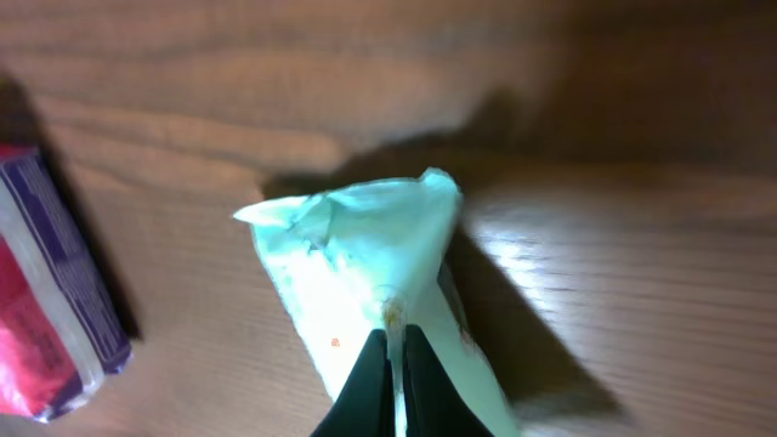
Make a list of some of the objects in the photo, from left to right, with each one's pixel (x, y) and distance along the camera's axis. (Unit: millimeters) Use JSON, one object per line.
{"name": "red and purple packet", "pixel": [61, 334], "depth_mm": 182}
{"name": "light teal plastic packet", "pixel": [346, 264], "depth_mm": 107}

